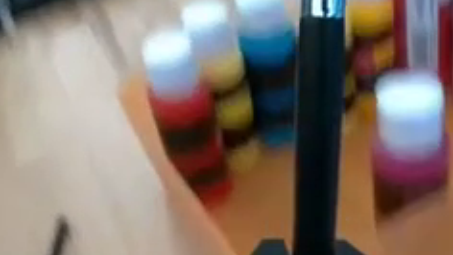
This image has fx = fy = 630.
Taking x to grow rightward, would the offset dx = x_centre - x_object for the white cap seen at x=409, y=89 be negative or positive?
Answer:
Negative
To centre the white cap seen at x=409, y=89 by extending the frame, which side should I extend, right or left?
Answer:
Right
